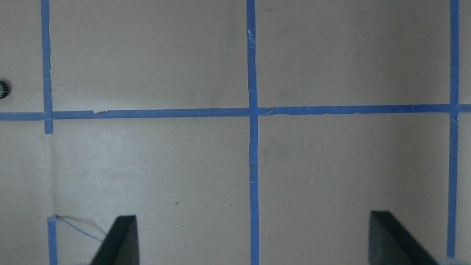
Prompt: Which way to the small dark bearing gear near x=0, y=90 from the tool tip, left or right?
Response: Left for the small dark bearing gear near x=0, y=90.

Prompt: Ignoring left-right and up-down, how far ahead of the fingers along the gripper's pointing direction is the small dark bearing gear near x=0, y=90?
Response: That'd be 29.2 centimeters.

